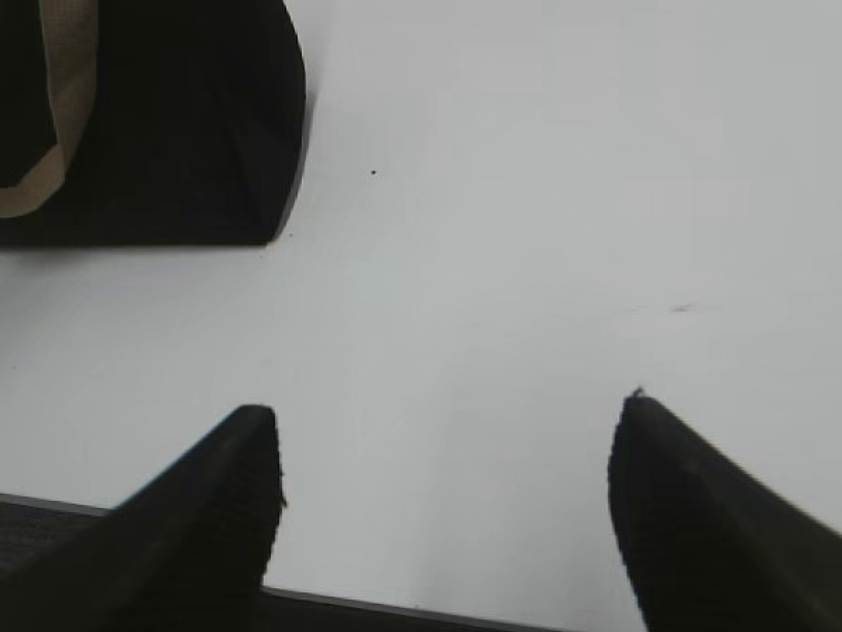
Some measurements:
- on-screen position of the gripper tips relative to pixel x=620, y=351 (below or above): Below.
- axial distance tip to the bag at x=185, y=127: 27 cm.
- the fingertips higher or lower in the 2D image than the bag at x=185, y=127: Lower.
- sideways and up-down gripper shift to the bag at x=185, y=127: Left by 13 cm, up by 1 cm.
